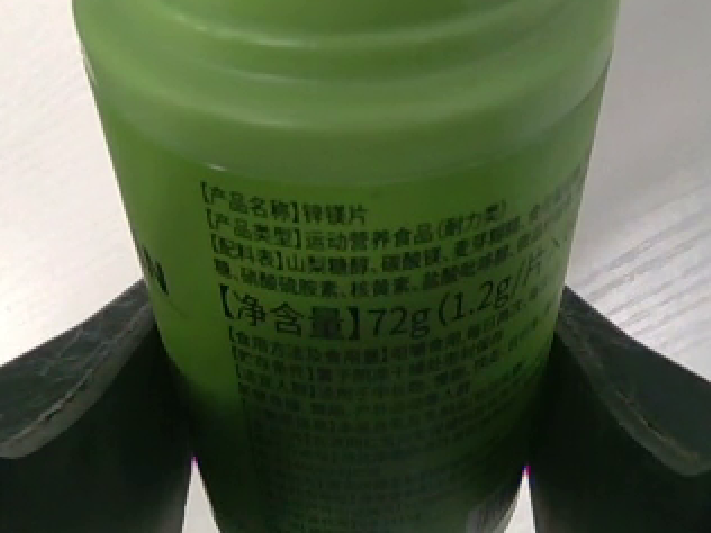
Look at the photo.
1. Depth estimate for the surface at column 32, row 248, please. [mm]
272
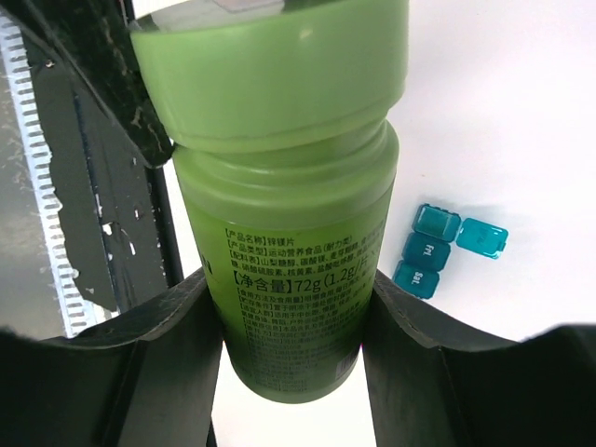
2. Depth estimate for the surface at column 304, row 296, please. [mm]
85
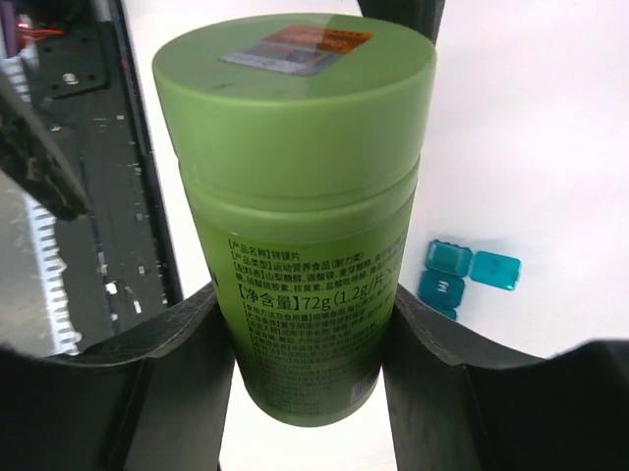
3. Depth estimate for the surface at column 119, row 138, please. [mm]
393
